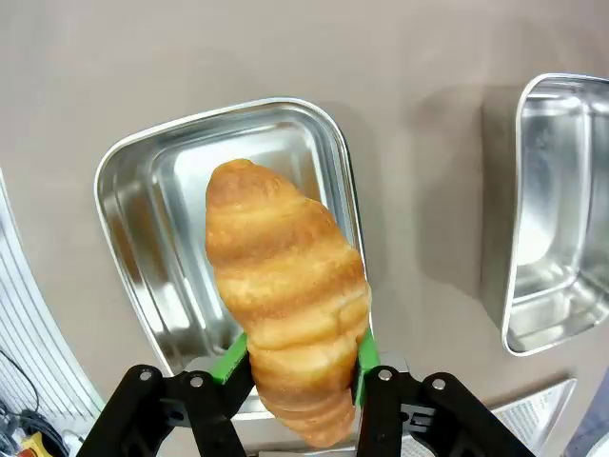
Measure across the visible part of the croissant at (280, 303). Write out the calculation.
Actual span: about 4.8 cm
Edges: (236, 321), (363, 270)
Span in pixels = sqrt((363 - 236)^2 + (321 - 270)^2) = 137 px
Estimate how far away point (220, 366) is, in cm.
11.0
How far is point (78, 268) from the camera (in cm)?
22.7
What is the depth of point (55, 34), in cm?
16.5
